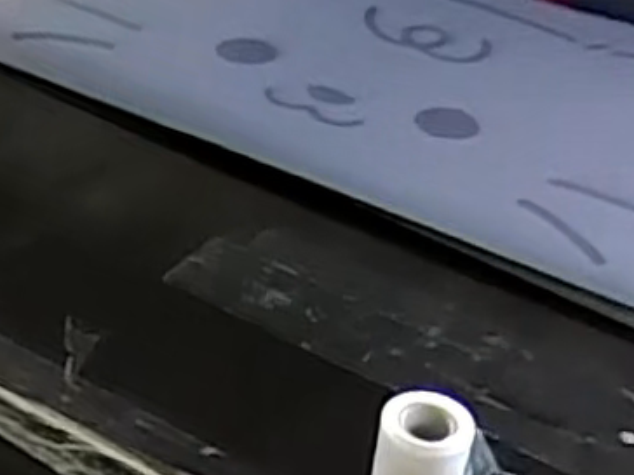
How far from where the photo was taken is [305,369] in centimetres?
83.1

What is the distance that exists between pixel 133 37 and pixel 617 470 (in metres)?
0.81

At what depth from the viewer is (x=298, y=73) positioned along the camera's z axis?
1.20 meters

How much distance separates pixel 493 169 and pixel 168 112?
1.159 feet

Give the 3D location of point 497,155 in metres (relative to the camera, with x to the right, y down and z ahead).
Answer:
(0.185, -0.084, 1.117)

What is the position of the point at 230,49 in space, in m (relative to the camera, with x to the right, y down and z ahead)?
(-0.102, -0.224, 1.300)

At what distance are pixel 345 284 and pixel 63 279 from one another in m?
0.24

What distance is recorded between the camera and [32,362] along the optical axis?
31.61 inches

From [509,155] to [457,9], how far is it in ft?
1.50

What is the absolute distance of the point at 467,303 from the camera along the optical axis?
917 mm

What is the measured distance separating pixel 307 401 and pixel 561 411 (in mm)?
191

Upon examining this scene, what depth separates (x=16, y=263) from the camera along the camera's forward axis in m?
0.85

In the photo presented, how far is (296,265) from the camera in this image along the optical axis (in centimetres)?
95.4

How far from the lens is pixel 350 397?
32.19 inches

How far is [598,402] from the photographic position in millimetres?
828

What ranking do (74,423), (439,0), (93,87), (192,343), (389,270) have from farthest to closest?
(439,0) → (93,87) → (389,270) → (192,343) → (74,423)

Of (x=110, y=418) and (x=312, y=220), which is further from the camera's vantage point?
(x=312, y=220)

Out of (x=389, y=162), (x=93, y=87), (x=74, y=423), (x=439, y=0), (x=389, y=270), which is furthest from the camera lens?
(x=439, y=0)

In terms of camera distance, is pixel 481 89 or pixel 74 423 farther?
pixel 481 89

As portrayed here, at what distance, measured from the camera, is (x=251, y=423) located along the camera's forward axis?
0.82 metres

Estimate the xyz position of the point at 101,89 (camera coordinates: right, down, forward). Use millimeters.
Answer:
(-239, -165, 1217)

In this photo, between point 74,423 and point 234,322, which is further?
point 234,322

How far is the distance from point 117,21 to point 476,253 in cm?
60.6
